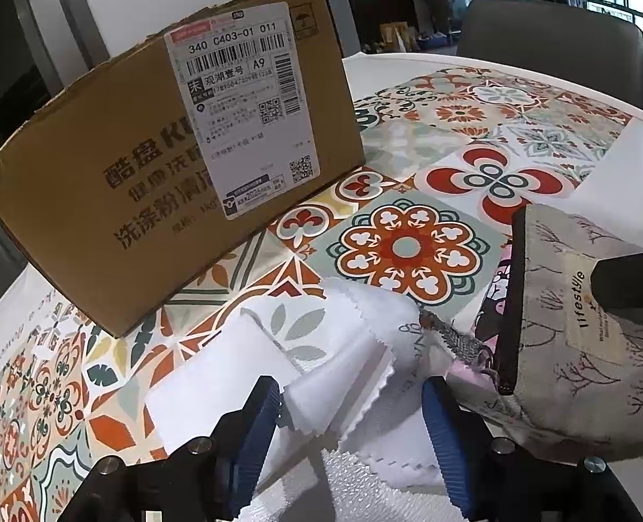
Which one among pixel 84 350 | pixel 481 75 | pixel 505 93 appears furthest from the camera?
pixel 481 75

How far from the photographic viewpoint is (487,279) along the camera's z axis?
0.481ft

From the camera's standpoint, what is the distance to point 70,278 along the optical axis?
0.510 ft

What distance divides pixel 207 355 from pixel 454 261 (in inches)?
5.41

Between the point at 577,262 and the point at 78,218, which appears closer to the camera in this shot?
the point at 577,262

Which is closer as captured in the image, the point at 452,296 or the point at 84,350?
the point at 452,296

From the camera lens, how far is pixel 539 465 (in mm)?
56

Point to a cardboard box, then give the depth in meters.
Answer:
(168,161), 0.165 meters

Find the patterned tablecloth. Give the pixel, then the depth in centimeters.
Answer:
(504, 182), 19.6 centimeters

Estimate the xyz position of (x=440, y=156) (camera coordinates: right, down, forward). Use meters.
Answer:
(0.090, -0.083, 0.236)

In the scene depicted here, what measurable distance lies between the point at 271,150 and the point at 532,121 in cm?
24.9

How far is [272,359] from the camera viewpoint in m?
0.15

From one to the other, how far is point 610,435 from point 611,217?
0.16 metres

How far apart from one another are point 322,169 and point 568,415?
0.21 meters

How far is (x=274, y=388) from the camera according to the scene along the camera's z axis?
111 millimetres

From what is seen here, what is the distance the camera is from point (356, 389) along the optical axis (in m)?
0.11

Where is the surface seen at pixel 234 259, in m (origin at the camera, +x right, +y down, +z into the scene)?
(-0.058, -0.001, 0.214)

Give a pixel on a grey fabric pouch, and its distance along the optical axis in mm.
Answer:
(590, 343), 78 mm

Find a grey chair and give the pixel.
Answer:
[552, 49]

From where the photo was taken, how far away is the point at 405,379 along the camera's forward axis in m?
0.11

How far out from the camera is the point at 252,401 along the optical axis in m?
0.10
